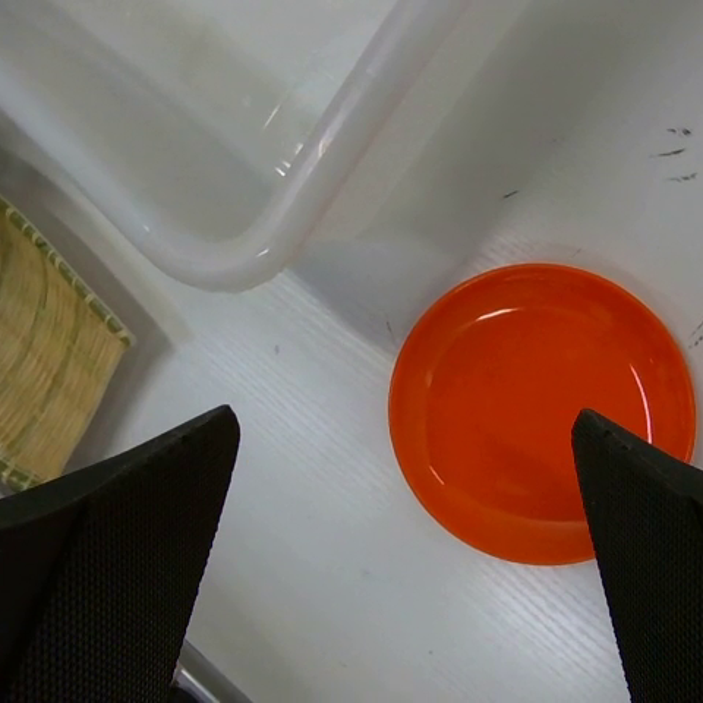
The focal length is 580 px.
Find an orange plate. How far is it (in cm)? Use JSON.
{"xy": [535, 343], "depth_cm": 29.5}
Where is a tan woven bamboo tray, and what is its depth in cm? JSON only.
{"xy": [34, 344], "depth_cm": 37.9}
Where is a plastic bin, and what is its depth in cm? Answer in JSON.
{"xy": [210, 123], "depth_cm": 34.7}
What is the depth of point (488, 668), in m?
0.313
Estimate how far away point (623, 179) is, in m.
0.286
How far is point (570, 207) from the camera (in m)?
0.293
